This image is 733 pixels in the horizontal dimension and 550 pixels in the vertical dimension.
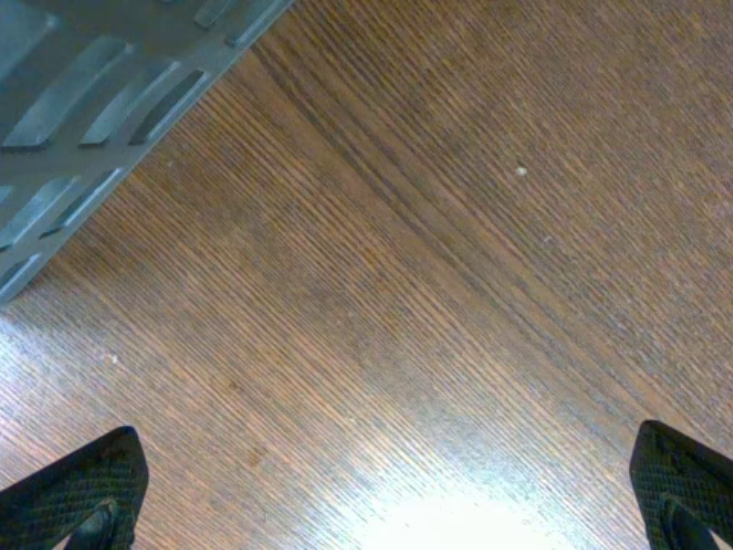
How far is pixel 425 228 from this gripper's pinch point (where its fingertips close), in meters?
0.106

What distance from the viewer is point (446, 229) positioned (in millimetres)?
186

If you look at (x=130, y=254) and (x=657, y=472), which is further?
(x=130, y=254)

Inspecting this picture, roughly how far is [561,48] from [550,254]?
0.241ft

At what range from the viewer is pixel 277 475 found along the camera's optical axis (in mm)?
211

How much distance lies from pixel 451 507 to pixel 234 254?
0.138 m

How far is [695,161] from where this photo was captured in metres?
0.174

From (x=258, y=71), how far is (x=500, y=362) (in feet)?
0.467

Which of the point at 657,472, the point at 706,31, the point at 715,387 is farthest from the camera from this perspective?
the point at 715,387

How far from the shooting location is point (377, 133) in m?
0.181

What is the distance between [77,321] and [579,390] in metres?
0.203

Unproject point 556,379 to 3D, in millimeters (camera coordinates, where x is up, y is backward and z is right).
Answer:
(-42, -194, 76)

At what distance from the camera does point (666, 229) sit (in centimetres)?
18.0

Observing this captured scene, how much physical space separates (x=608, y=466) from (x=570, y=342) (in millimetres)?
57

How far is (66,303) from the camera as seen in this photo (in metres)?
0.203

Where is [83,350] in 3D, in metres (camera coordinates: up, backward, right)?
(-0.031, -0.206, -0.115)

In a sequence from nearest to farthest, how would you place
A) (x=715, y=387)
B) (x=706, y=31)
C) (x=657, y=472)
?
(x=657, y=472)
(x=706, y=31)
(x=715, y=387)

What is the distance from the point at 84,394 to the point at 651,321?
23.1 cm

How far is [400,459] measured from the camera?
0.205 m

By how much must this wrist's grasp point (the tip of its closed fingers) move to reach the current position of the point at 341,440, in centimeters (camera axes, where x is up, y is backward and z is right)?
(-3.5, -11.0, -1.4)

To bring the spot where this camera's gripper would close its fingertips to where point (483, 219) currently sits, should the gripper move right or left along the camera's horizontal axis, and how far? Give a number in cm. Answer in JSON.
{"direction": "right", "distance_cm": 4.0}

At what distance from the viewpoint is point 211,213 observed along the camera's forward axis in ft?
0.628

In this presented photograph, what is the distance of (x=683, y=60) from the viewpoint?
0.552 ft

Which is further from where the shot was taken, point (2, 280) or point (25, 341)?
point (25, 341)

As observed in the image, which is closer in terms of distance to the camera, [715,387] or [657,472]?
[657,472]

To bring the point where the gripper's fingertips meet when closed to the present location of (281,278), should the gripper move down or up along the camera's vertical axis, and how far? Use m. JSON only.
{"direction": "up", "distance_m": 0.032}

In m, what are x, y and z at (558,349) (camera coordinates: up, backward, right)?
(-0.029, -0.192, 0.076)
